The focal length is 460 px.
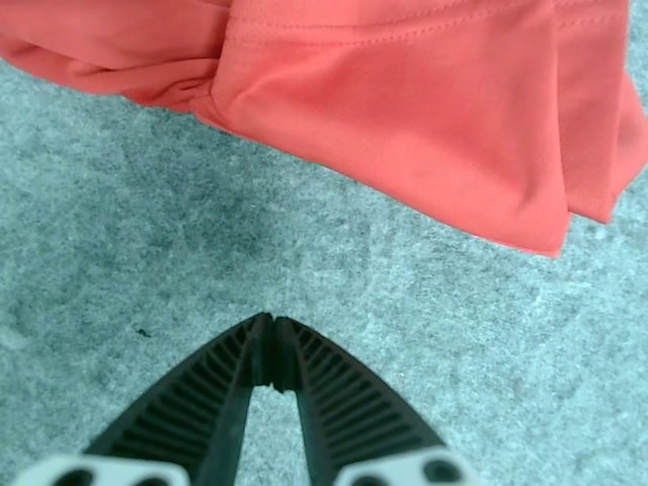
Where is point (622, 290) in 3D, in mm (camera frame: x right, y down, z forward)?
(114, 18, 179)

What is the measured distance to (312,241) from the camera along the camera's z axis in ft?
0.585

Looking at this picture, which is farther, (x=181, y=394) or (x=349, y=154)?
(x=349, y=154)

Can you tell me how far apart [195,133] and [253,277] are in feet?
0.206

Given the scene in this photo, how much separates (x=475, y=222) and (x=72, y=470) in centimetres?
13.4

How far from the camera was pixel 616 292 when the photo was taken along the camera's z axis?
0.588 ft

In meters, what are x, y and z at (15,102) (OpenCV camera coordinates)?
(-0.126, -0.056, 0.182)

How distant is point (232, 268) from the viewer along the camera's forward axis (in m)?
0.175

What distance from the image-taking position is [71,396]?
0.165 m

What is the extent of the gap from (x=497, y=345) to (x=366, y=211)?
0.236 feet

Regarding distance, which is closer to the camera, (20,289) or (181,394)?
(181,394)

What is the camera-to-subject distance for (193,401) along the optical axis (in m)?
0.092

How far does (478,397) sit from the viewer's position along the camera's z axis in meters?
0.172

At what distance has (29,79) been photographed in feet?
0.602

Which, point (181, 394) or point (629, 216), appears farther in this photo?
point (629, 216)

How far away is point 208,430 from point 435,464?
0.041 meters

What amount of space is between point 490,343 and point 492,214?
5.1 cm

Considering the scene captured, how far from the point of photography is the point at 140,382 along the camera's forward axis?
0.548 ft

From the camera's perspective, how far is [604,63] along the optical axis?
0.542 feet

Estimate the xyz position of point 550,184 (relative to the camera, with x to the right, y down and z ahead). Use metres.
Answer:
(0.074, -0.020, 0.156)

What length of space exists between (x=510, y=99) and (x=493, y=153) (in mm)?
21
